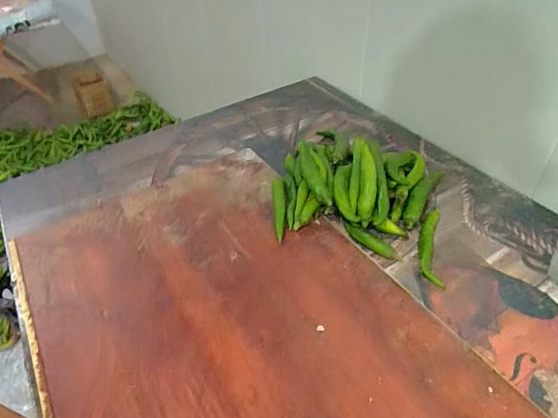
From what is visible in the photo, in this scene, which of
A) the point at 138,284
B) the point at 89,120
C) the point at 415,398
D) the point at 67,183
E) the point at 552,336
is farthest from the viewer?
the point at 89,120

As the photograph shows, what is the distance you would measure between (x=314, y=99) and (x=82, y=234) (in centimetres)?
55.3

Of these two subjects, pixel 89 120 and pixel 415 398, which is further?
pixel 89 120

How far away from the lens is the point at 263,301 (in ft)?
1.70

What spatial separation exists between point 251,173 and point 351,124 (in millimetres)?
267

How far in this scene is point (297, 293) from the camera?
521mm

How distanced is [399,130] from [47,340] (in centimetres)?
67.5

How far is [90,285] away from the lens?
0.56 meters

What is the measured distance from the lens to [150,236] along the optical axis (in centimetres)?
61.6

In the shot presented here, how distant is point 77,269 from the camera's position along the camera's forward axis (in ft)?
1.91

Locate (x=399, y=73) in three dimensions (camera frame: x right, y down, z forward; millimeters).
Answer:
(314, -354, 1098)

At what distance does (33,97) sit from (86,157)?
1.99m

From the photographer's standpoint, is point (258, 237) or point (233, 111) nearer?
point (258, 237)

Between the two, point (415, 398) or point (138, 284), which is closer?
point (415, 398)

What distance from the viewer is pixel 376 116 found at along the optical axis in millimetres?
847

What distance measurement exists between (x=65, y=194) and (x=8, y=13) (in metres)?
1.71

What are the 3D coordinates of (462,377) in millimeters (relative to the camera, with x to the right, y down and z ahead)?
(187, 172, 428)

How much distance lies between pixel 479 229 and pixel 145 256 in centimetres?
47.8

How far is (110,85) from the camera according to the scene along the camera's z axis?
95.34 inches

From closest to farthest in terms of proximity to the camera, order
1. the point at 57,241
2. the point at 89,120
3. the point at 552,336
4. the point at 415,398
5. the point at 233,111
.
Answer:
the point at 415,398 < the point at 552,336 < the point at 57,241 < the point at 233,111 < the point at 89,120

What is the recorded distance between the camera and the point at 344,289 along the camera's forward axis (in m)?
0.52

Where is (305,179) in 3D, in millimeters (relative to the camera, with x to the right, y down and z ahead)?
(39, -44, 626)

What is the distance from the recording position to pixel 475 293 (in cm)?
52.0
